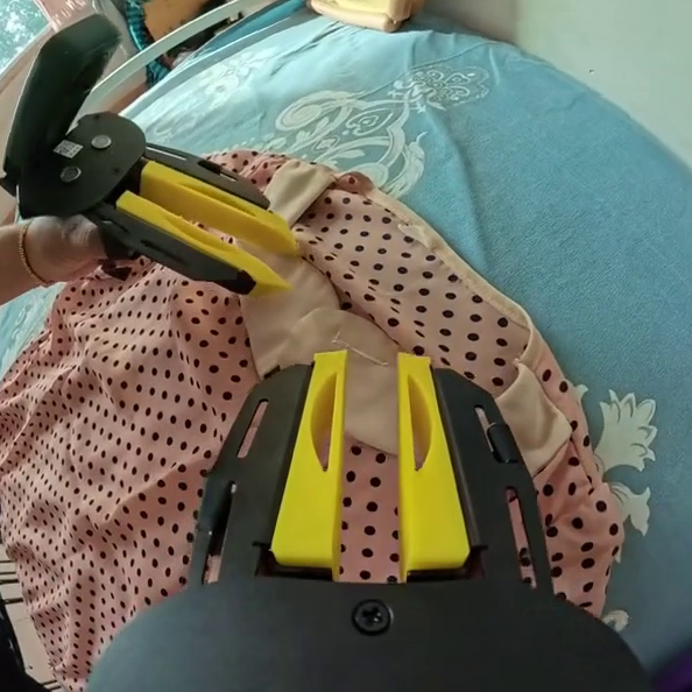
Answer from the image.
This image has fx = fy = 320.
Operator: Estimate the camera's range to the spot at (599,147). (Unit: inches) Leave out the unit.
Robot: 9.2
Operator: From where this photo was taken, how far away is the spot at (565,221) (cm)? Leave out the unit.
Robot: 22.0
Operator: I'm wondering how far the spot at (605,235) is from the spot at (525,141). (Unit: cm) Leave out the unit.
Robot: 12.7
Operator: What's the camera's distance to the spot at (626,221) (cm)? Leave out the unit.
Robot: 20.4
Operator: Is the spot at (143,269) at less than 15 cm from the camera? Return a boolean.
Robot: false
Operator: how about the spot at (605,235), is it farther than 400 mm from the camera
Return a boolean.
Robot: false
